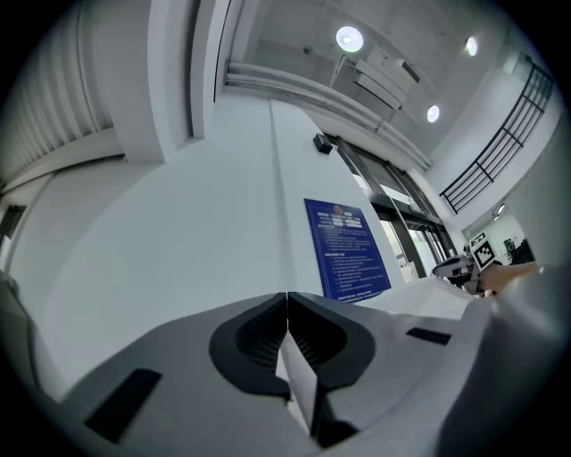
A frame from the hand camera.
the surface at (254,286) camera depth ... 297 mm
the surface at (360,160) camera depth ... 1853 mm
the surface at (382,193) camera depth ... 1486 mm
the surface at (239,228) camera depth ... 371 mm
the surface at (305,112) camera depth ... 2034 mm
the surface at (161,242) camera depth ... 280 mm
